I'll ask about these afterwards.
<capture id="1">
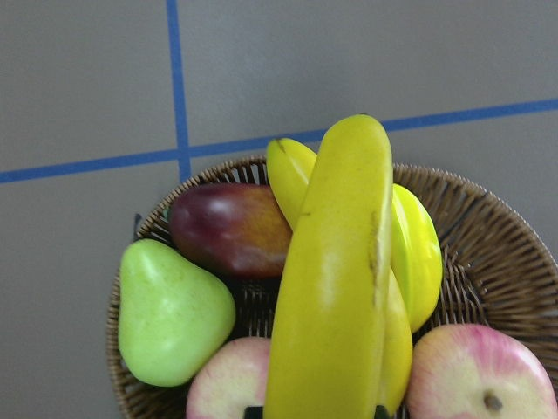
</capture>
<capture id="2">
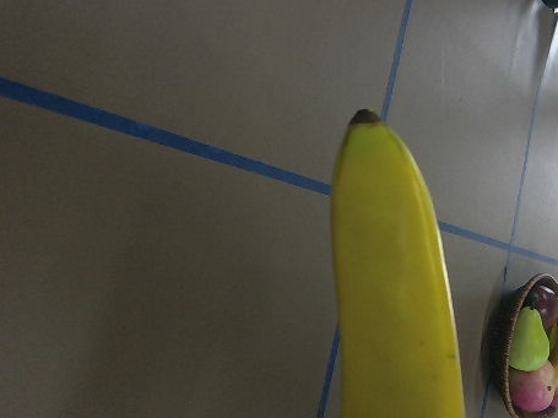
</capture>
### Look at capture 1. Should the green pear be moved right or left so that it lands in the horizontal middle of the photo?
right

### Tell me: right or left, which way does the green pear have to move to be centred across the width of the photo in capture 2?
left

